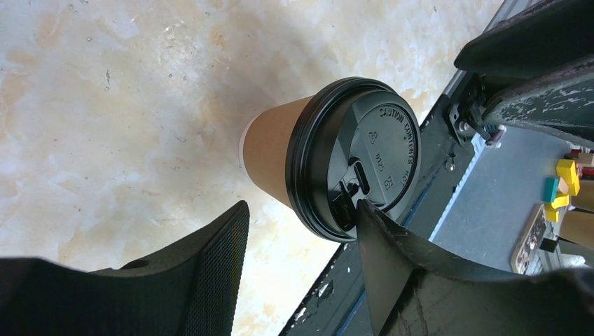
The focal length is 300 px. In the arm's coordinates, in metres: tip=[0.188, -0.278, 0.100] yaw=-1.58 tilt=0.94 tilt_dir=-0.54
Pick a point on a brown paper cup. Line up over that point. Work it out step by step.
Brown paper cup: at (269, 129)
Where the gripper would land: (301, 207)
Offset right in the picture ~ 0.004 m
Offset up in the picture ~ 0.039 m
Picture right, in the arm's axes = (cos(yaw), sin(yaw)) = (cos(-1.58), sin(-1.58)) = (-0.009, -1.000)
Picture up, in the arm's axes = (-sin(yaw), cos(yaw)) = (1.000, -0.009)
Move = offset right * picture right + offset up * picture up = 0.004 * (-0.009, -1.000) + 0.039 * (1.000, -0.009) = (0.039, -0.004) m
Target = tip + move = (0.188, -0.278) + (0.039, -0.004) = (0.227, -0.282) m
Distance to move = sqrt(0.039**2 + (-0.004)**2) = 0.039 m
Lined up already (within 0.02 m)? 0.039 >= 0.02, so no
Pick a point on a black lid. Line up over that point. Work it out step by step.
Black lid: at (353, 153)
Where the gripper would land: (301, 207)
Offset right in the picture ~ 0.017 m
Offset up in the picture ~ 0.027 m
Picture right, in the arm's axes = (cos(yaw), sin(yaw)) = (cos(-1.58), sin(-1.58)) = (-0.009, -1.000)
Picture up, in the arm's axes = (-sin(yaw), cos(yaw)) = (1.000, -0.009)
Move = offset right * picture right + offset up * picture up = 0.017 * (-0.009, -1.000) + 0.027 * (1.000, -0.009) = (0.027, -0.017) m
Target = tip + move = (0.188, -0.278) + (0.027, -0.017) = (0.215, -0.295) m
Distance to move = sqrt(0.027**2 + (-0.017)**2) = 0.032 m
Lined up already (within 0.02 m)? 0.032 >= 0.02, so no
